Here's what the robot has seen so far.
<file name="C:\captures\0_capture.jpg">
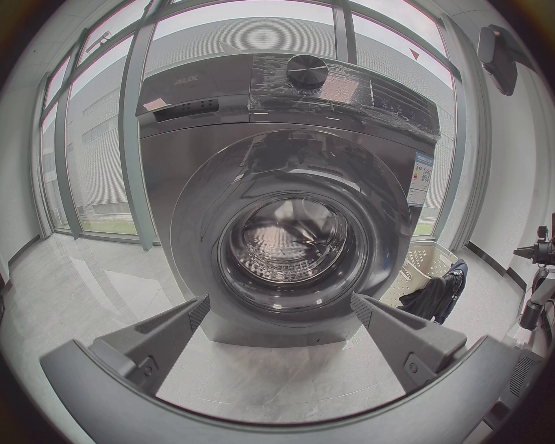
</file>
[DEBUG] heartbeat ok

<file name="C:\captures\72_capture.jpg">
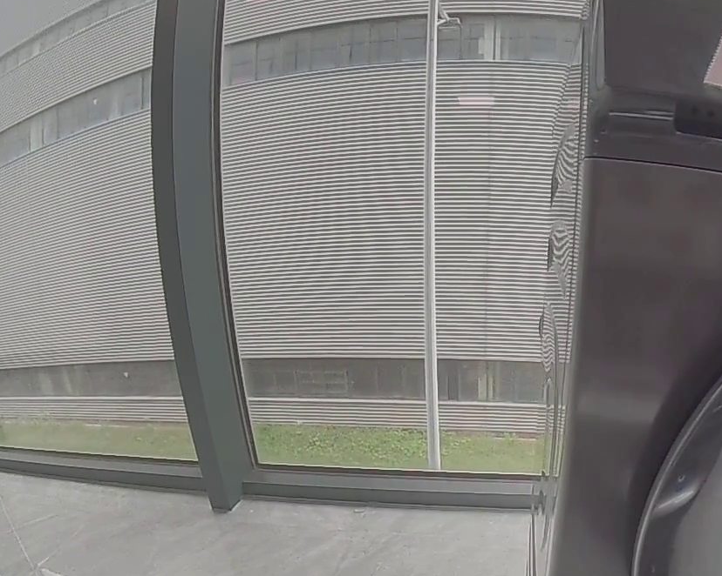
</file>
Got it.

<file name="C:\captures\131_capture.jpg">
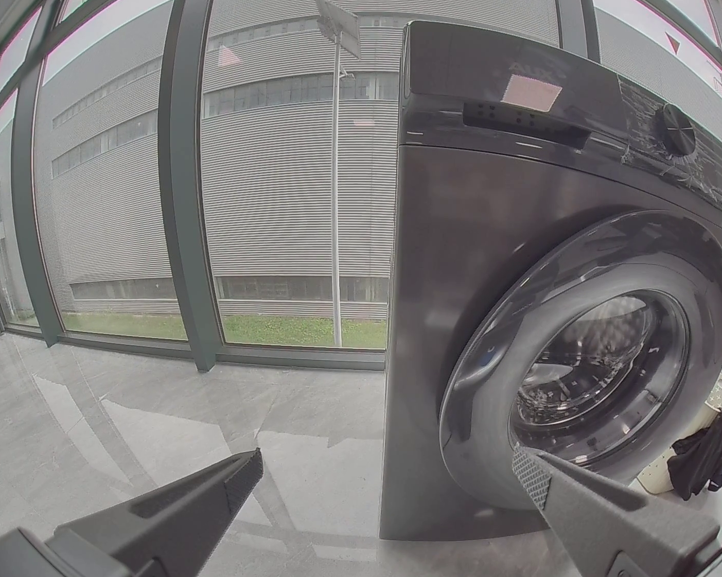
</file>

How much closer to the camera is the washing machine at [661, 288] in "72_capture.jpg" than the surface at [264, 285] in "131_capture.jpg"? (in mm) 835 mm
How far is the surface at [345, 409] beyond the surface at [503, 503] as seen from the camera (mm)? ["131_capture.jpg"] 561 mm
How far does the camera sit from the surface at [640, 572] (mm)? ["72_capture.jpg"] 232 mm
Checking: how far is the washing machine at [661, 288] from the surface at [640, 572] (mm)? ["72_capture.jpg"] 205 mm
